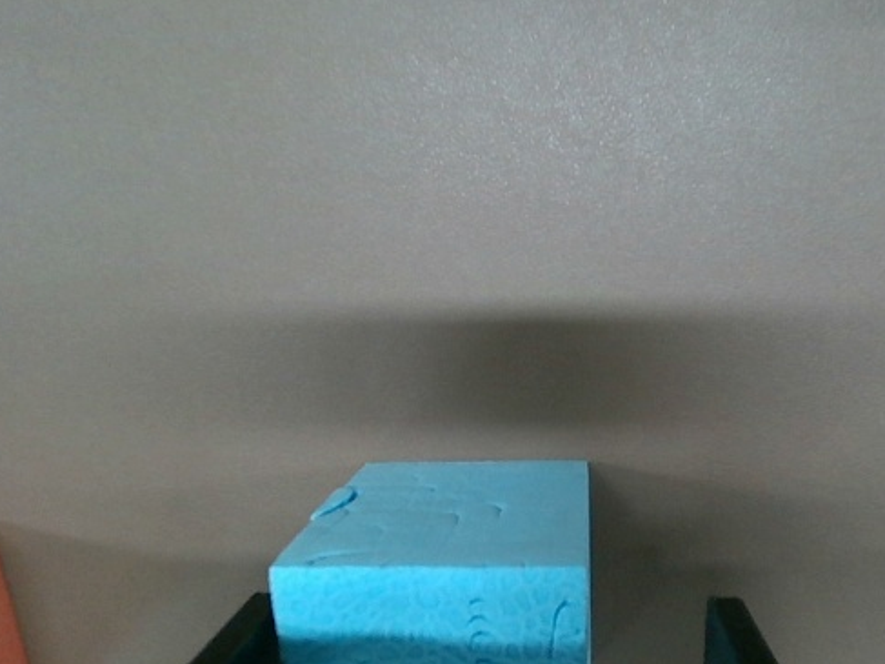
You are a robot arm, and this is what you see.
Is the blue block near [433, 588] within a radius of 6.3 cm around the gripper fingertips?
Yep
